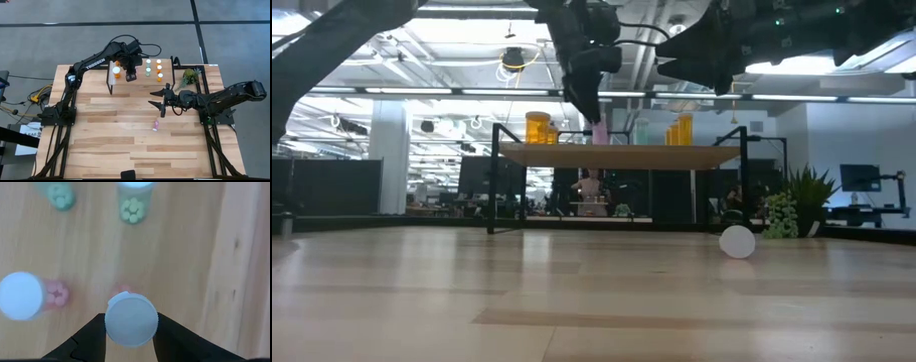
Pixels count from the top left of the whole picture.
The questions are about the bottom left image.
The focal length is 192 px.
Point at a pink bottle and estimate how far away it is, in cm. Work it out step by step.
Pixel: (130, 318)
Edge pixels: (118, 344), (142, 295)
Size in pixels = sqrt((142 - 118)**2 + (344 - 295)**2) = 55 px
True size ~ 2.6 cm
Distance = focal length * true size / size in pixels = 192 * 2.6 / 55 = 9.1 cm
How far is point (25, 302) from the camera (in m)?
0.101
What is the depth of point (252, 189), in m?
0.294
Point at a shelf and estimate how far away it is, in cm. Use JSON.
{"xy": [186, 258], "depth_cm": 15.6}
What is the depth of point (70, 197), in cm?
15.7
